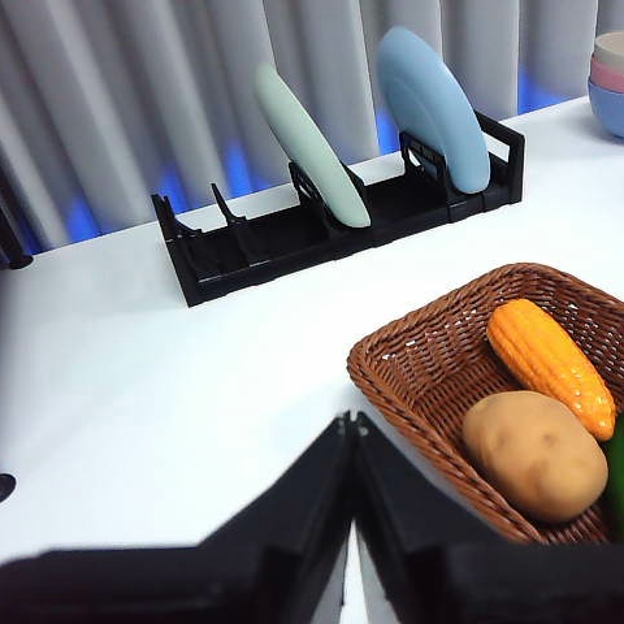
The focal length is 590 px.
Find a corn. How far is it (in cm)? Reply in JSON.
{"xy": [550, 365], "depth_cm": 39.9}
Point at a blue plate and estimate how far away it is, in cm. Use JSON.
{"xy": [433, 109], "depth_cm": 59.0}
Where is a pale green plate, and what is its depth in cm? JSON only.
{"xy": [310, 148], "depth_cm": 54.6}
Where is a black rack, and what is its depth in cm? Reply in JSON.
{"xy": [267, 239], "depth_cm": 66.8}
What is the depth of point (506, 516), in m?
0.310
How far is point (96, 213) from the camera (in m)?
0.774
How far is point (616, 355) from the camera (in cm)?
42.4
